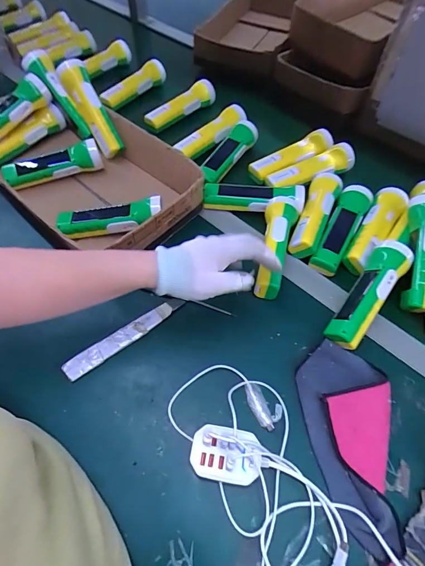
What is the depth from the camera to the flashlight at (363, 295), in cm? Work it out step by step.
Edges: (402, 243), (335, 343)
True size across the view ~ 16.2 cm
Apparent size = sqrt((402 - 335)**2 + (343 - 243)**2) = 120 px
Focal length ~ 340 px
Distance = focal length * true size / apparent size = 340 * 16.2 / 120 = 45.9 cm
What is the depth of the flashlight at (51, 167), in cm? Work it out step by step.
Edges: (5, 180), (100, 153)
True size across the view ~ 17.8 cm
Apparent size = sqrt((100 - 5)**2 + (180 - 153)**2) = 99 px
Distance = focal length * true size / apparent size = 340 * 17.8 / 99 = 61.1 cm
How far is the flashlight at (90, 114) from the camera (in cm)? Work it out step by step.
Edges: (64, 60), (113, 157)
True size across the view ~ 19.9 cm
Apparent size = sqrt((113 - 64)**2 + (157 - 60)**2) = 109 px
Distance = focal length * true size / apparent size = 340 * 19.9 / 109 = 62.1 cm
